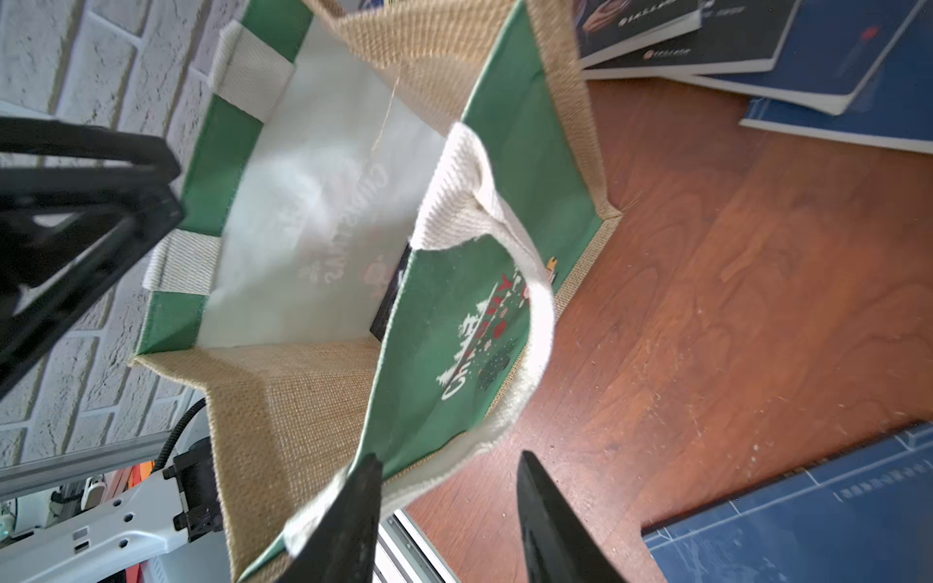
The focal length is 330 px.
### From the camera's view, which side of the navy book located at column 843, row 35, right or left, is farther from the gripper?
[a] left [b] right
[b]

### With pixel columns counted from the left edge, is the navy book located at column 843, row 35's column minus the centre column positive or negative?
[a] negative [b] positive
[b]

### Which way, right or left, would I slide the gripper in a photo edit to move it toward the dark book located at column 736, row 43?
[a] right [b] left
[a]

